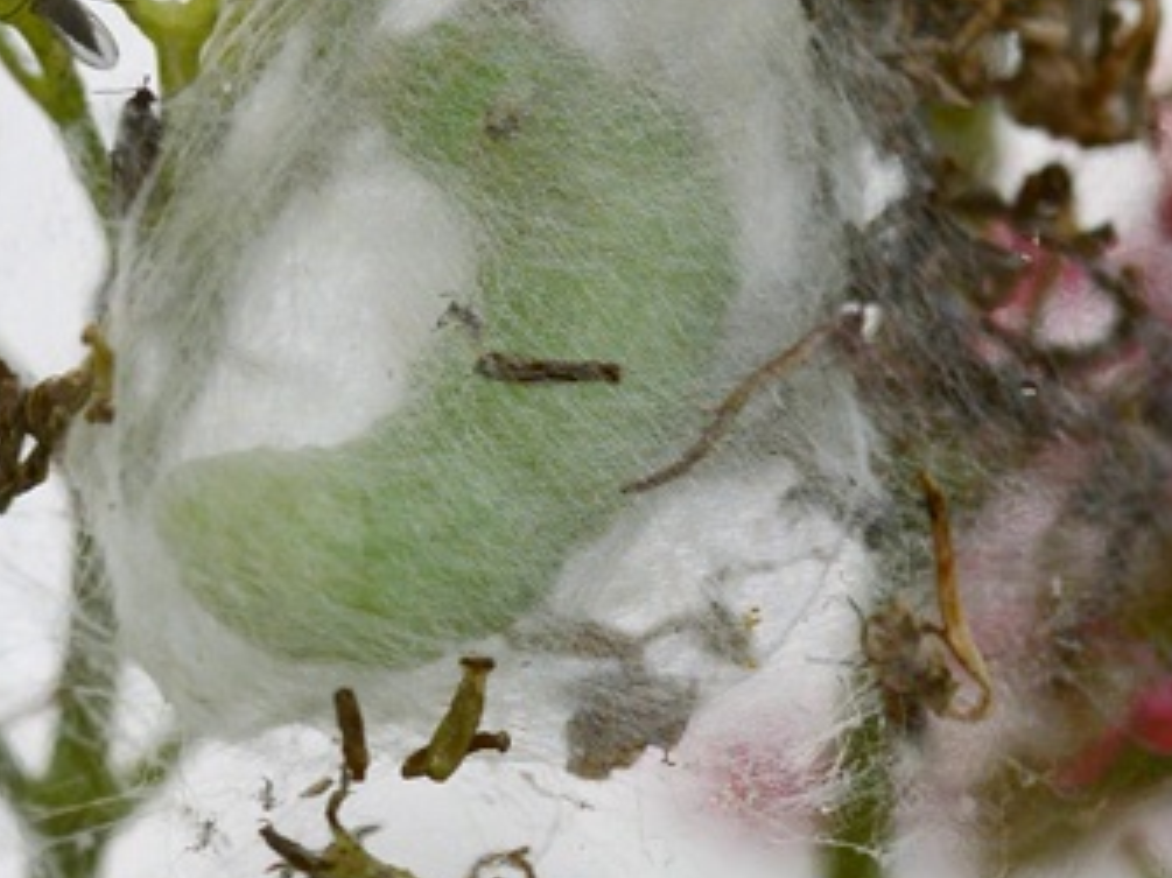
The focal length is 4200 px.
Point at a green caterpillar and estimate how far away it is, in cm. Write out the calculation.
Position in the image: (463, 432)
Edges: (309, 655), (652, 96)
Apparent size = √((652 − 309)² + (655 − 96)²) = 656 px
Physical size ≈ 2.3 cm
Depth = focal length × physical size ÷ apparent size = 4200 × 2.3 ÷ 656 = 14.7 cm
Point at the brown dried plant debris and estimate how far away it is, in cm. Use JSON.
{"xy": [33, 421], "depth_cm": 14.6}
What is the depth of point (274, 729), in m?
0.153
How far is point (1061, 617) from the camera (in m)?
0.161
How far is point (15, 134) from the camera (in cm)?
17.7
